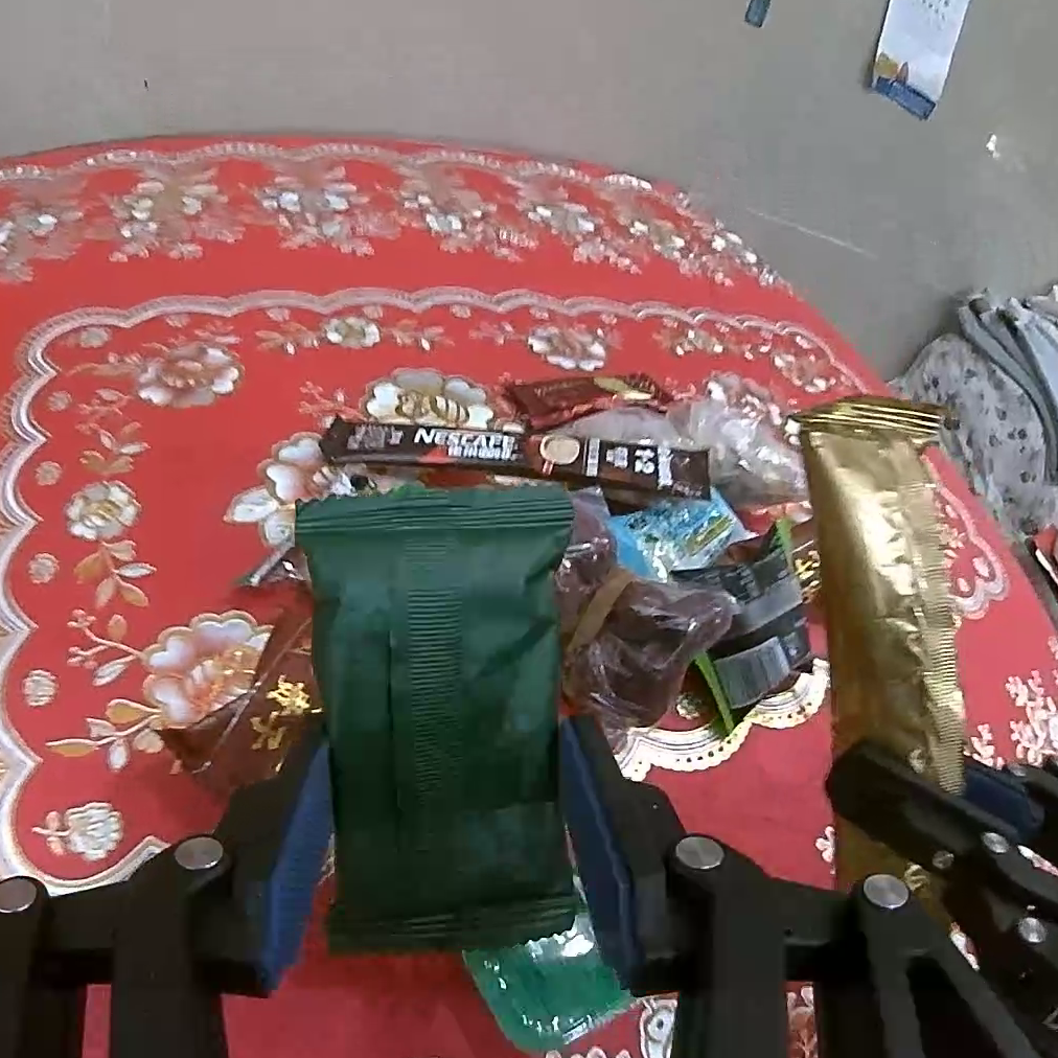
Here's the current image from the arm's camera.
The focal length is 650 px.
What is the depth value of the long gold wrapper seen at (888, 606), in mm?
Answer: 126 millimetres
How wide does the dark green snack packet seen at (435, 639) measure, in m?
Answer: 0.043 metres
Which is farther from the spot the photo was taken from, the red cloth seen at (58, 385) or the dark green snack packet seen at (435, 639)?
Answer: The red cloth
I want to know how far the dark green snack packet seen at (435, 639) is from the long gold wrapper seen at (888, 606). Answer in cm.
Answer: 10.7 centimetres
